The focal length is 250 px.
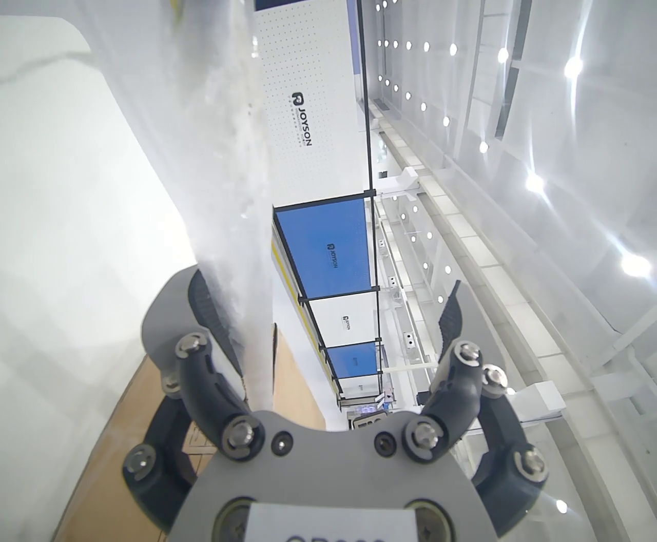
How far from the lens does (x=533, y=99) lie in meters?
7.764

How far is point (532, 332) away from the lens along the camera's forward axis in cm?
781.0

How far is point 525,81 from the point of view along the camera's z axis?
25.710 feet

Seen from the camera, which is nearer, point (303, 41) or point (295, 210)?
point (303, 41)

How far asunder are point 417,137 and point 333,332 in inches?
563.62

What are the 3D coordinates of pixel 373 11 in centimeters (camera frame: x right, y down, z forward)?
(222.4, -1532.6, 1346.3)

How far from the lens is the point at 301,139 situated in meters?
2.095

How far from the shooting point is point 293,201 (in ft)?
8.213

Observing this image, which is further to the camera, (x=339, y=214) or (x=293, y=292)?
(x=293, y=292)

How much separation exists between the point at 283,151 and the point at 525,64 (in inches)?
423.71

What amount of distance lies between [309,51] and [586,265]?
9656 millimetres

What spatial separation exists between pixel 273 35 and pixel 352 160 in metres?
1.061

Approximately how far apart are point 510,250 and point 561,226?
2.041 m

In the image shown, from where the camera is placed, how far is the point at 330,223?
106.37 inches

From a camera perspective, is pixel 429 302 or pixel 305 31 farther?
pixel 429 302

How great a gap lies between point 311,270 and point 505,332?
29.098ft

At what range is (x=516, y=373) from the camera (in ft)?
26.847

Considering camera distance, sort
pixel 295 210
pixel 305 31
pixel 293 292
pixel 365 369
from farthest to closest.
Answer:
pixel 365 369, pixel 293 292, pixel 295 210, pixel 305 31

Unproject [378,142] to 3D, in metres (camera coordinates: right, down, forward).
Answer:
(2.578, -7.694, 14.582)

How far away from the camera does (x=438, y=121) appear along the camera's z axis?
41.677 ft

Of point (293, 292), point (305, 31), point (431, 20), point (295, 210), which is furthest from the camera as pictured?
point (431, 20)

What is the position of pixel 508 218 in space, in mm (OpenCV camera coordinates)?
(6973, -2117, 9644)

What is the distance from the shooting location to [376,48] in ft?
48.347
